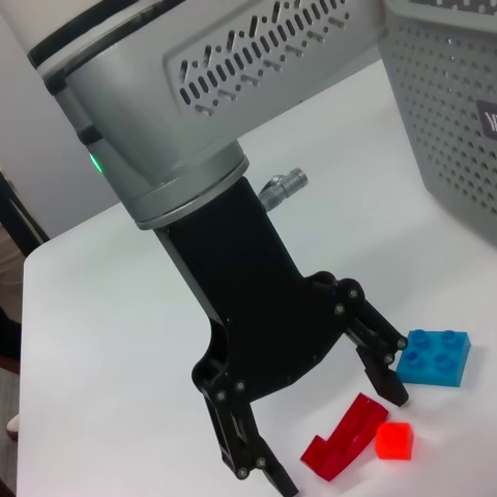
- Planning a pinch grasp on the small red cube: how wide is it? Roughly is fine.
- 17 mm
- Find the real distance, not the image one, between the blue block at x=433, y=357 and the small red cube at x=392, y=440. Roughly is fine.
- 53 mm
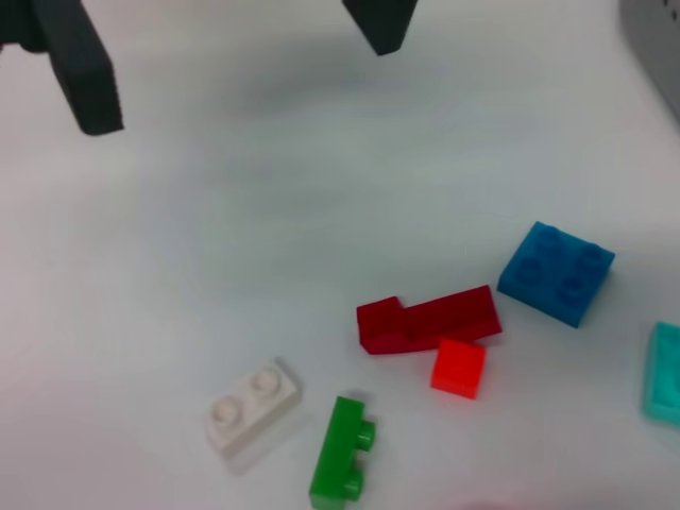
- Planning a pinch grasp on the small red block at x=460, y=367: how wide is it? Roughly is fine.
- 16 mm
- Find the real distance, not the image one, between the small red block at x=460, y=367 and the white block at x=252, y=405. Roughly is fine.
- 71 mm
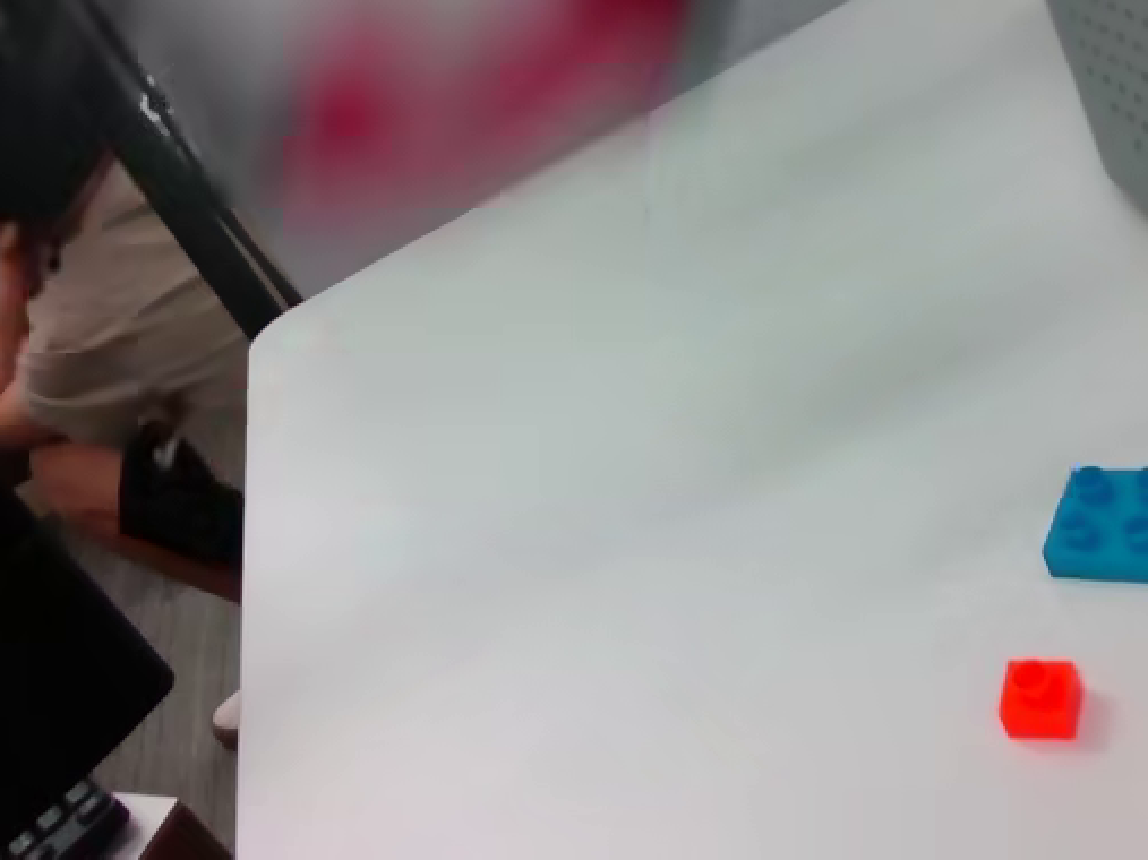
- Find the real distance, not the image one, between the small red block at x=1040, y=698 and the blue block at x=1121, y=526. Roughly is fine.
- 53 mm
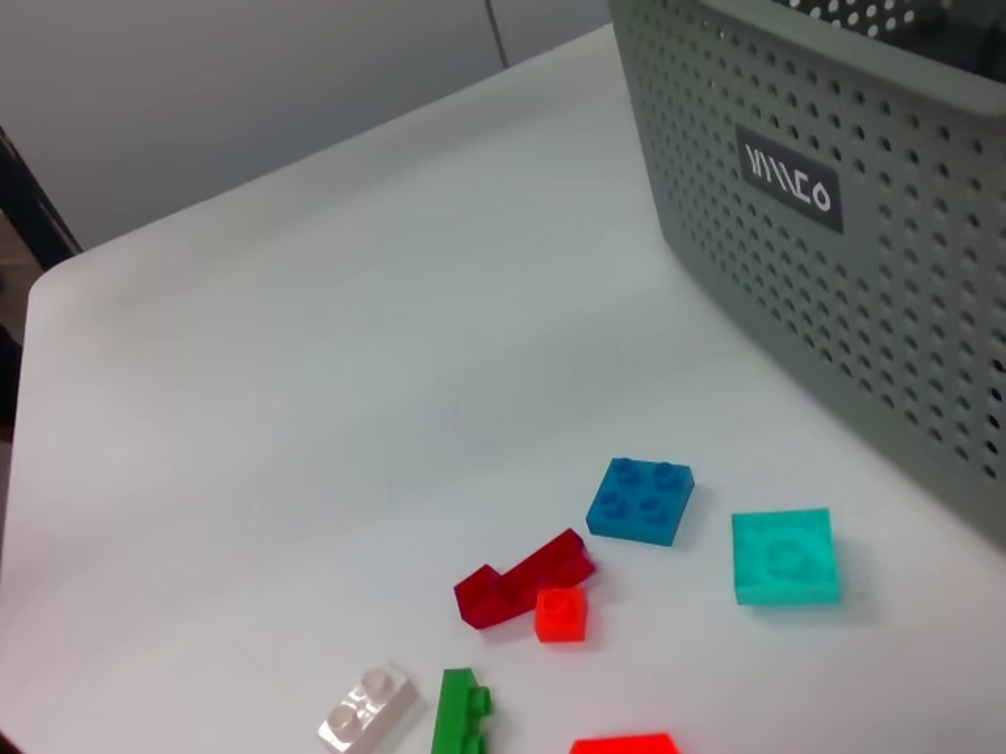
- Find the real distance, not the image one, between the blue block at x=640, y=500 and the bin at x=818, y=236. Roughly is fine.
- 111 mm
